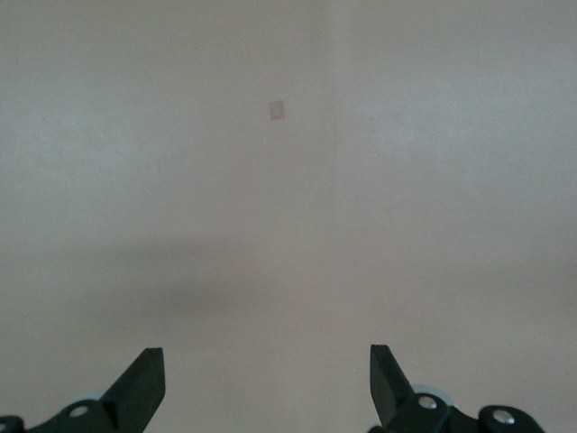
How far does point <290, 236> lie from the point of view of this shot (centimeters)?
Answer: 59.6
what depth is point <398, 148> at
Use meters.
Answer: 0.572
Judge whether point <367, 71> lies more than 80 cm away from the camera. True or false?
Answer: false
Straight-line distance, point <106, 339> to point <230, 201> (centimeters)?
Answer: 34.1
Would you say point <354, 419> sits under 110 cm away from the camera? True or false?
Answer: true
